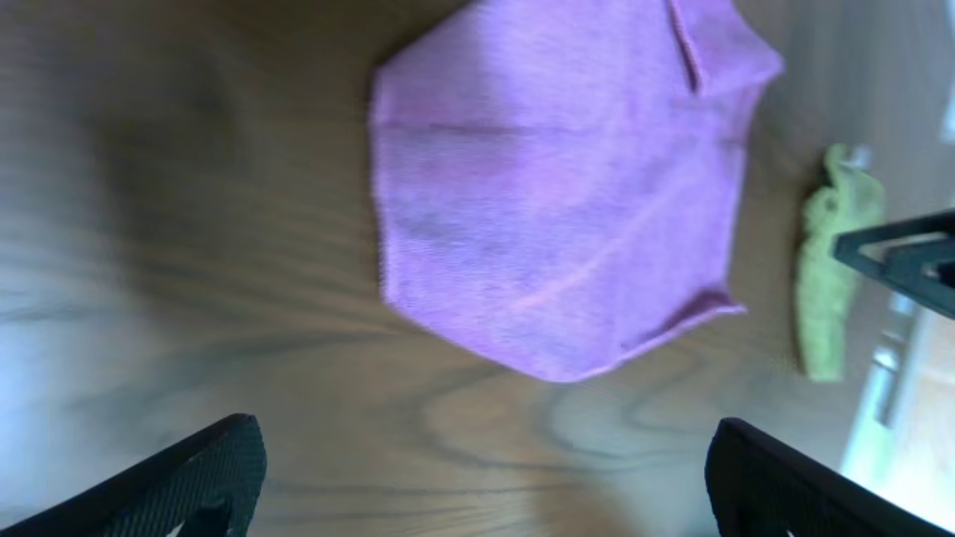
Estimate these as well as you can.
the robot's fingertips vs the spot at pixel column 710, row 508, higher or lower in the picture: higher
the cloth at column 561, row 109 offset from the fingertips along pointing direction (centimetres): 19.3
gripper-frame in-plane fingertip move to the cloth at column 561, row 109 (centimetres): right by 4.2, then up by 3.6
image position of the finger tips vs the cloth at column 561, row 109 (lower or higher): lower
